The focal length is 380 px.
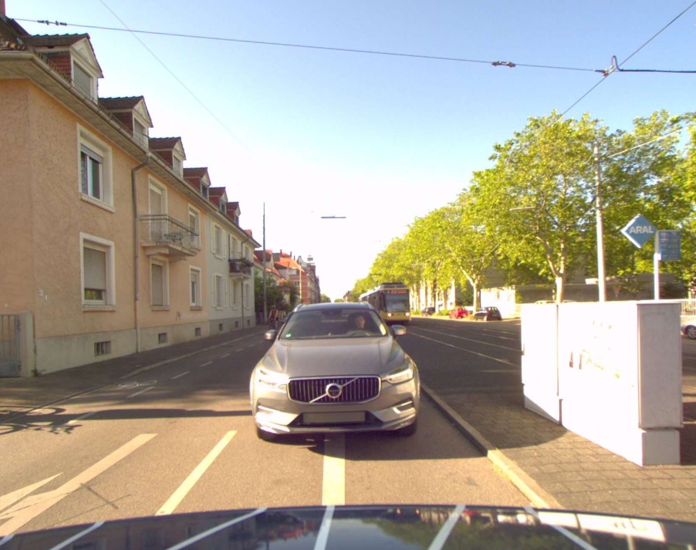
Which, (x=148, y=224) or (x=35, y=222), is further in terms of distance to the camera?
(x=148, y=224)

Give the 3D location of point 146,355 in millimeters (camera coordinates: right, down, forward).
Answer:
(-7362, 2954, 13443)

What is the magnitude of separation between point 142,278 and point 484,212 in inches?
879

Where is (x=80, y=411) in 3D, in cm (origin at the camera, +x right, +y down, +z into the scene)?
(-482, 245, 649)

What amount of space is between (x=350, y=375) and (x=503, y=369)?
259 inches

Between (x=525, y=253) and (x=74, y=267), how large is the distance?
2870cm

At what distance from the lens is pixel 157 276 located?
1596 cm

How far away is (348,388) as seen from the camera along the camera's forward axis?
12.2 feet

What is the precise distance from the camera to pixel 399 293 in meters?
31.1

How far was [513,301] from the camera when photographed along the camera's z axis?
45.0 meters

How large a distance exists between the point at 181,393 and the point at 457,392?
563 centimetres

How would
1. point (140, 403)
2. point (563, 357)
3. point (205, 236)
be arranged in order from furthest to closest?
point (205, 236) → point (140, 403) → point (563, 357)

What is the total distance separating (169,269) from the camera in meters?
16.7

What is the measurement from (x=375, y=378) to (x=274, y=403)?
1.05 meters

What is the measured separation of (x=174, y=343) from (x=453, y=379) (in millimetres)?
13233

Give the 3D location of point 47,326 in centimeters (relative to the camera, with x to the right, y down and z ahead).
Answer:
(-765, 131, 935)

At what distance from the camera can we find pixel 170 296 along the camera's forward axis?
16639mm

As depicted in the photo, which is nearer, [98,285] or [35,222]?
[35,222]

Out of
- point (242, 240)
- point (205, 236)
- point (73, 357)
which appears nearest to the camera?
point (73, 357)

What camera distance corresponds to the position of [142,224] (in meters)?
14.5

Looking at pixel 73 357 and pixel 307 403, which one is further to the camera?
pixel 73 357

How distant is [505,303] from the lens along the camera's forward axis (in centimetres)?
4728

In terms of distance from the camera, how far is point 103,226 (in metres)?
12.1
